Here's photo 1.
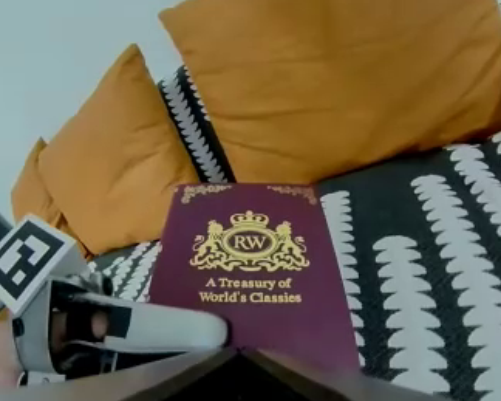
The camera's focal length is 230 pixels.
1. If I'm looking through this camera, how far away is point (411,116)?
286 mm, roughly.
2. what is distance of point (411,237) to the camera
Maybe 219 mm.
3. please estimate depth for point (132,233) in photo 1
About 502 mm.
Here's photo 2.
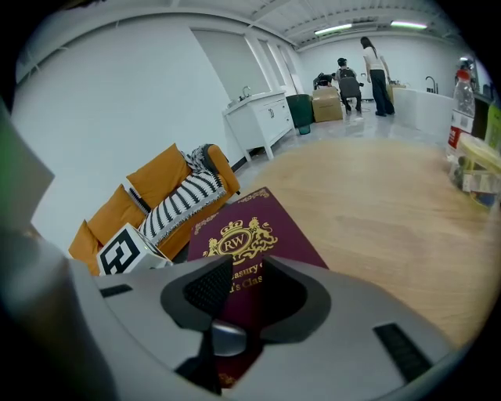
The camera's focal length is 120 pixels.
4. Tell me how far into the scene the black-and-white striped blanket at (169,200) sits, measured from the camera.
Depth: 807 mm.
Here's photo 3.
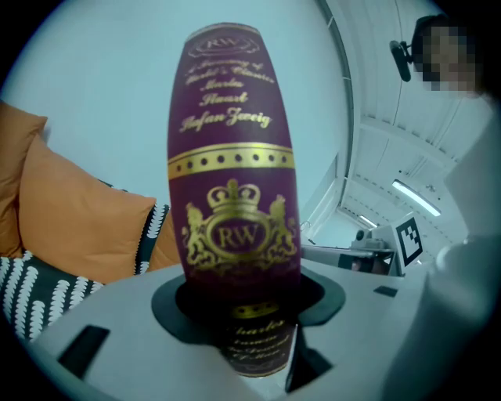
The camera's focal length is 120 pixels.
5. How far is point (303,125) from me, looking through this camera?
Estimated at 828 mm.
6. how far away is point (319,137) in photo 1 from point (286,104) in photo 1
About 66 mm apart.
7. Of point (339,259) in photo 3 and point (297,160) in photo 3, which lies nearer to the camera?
Point (339,259) in photo 3, it seems.
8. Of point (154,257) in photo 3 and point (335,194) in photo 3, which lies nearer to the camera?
Point (154,257) in photo 3 is in front.
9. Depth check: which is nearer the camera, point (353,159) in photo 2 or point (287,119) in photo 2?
Point (353,159) in photo 2 is the nearer one.
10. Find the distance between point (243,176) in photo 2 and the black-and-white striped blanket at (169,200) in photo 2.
It's about 903 mm.
